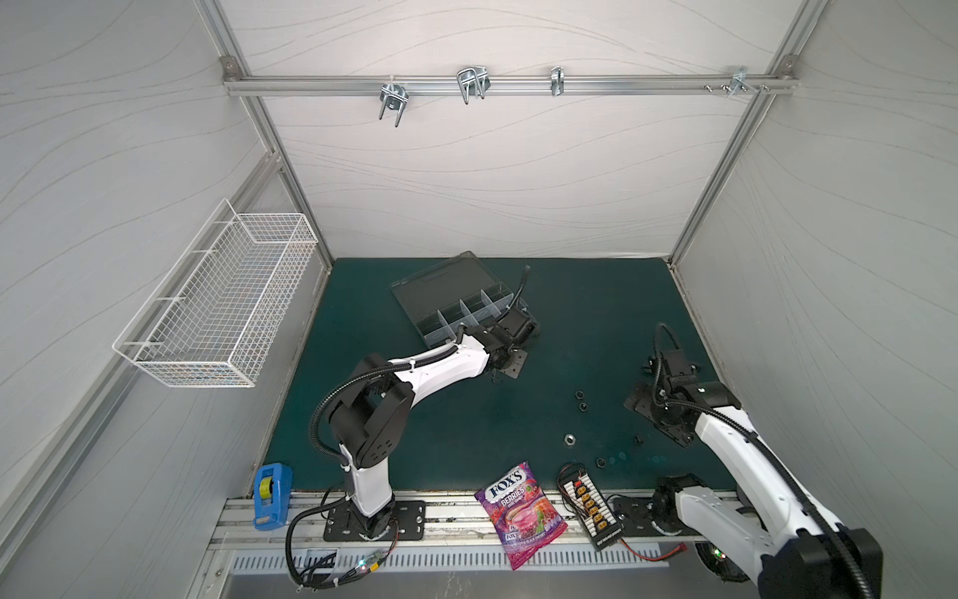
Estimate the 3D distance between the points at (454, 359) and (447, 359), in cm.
1.2
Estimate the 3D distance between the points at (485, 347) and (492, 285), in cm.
52.9
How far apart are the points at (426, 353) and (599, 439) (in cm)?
52.7
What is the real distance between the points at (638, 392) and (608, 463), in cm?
18.4
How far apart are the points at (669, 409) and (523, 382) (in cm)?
40.8
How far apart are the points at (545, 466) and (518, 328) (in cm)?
34.3
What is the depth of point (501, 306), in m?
1.08
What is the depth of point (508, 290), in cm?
111.1
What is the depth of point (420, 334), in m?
1.00
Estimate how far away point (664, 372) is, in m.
0.67
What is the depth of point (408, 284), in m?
1.18
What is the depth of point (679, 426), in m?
0.72
